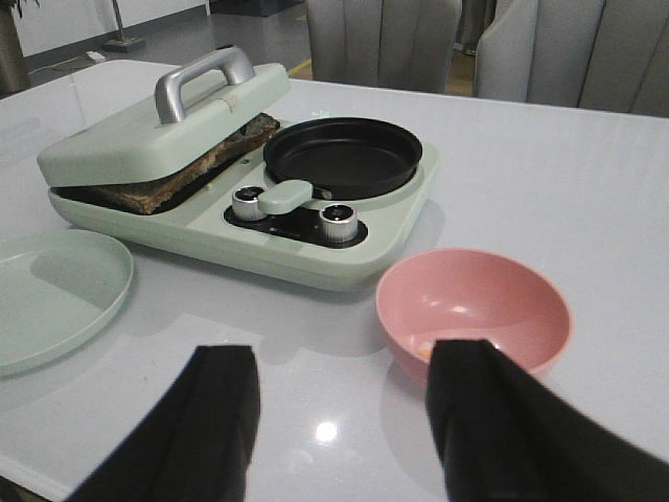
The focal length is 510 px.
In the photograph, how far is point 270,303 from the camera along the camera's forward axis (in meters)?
0.450

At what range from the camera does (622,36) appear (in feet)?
3.704

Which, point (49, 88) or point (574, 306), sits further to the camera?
point (49, 88)

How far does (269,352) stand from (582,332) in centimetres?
25.2

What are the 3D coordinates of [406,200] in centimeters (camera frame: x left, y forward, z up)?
(-6.9, 47.8, 3.6)

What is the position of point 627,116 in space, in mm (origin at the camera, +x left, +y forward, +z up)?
(-452, 793, 187)

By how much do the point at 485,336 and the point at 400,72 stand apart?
4.955 ft

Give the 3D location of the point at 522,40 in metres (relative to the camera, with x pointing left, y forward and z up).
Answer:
(-0.434, 1.184, 0.453)

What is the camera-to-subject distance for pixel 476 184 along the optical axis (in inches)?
24.49

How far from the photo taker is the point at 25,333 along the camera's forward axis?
0.420 m

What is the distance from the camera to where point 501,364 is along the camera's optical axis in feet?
0.309

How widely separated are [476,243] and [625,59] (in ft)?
2.892

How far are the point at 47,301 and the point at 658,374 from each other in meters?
0.494

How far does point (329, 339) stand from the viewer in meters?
0.414

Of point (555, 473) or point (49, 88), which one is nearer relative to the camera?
point (555, 473)

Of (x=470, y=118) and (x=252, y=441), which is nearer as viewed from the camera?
(x=252, y=441)

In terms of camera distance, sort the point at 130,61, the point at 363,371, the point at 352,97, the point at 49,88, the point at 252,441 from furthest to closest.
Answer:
the point at 130,61, the point at 49,88, the point at 352,97, the point at 363,371, the point at 252,441

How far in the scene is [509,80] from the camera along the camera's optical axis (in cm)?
120.7

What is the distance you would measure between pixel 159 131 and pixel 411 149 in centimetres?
25.1

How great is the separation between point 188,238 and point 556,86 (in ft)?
3.516

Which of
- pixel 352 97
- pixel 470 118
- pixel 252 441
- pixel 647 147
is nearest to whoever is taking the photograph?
pixel 252 441

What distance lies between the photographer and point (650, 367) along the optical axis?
1.272 feet

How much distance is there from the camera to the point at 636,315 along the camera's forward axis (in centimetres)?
43.3
